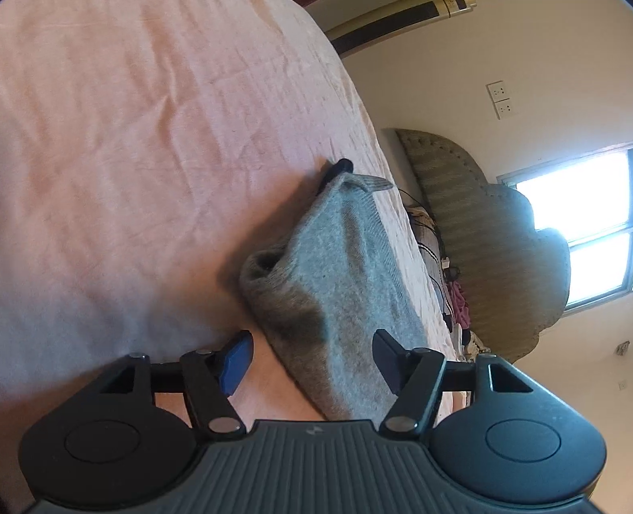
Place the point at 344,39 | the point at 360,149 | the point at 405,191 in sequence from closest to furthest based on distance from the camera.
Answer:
the point at 360,149 → the point at 344,39 → the point at 405,191

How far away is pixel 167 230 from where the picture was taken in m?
0.115

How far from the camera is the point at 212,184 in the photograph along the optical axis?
0.479 ft

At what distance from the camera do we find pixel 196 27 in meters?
0.153

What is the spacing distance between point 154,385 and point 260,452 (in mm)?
47

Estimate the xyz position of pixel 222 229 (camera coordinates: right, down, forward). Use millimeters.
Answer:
(-47, -14, 146)

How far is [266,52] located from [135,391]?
0.947 feet

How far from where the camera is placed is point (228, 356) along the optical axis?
9.8 centimetres

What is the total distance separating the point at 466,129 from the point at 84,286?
1.385m

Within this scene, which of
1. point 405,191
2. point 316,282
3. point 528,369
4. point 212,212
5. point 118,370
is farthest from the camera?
point 528,369

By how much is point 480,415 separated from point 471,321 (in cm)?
185.5

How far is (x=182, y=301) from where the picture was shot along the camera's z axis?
0.114 m

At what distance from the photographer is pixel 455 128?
3.673 feet

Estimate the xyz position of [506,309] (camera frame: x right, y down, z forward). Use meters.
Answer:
(1.134, 0.301, 1.518)

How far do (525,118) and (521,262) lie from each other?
2.463ft

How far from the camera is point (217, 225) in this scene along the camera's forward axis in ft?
0.470

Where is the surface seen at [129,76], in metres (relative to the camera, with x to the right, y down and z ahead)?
(-0.089, -0.088, 0.104)

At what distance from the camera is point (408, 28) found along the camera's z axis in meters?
0.797

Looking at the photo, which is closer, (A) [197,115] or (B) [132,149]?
(B) [132,149]

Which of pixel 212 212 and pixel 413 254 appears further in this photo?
pixel 413 254

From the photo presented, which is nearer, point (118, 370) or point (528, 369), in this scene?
point (118, 370)

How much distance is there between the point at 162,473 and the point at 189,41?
216mm

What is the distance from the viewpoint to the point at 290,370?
0.532ft
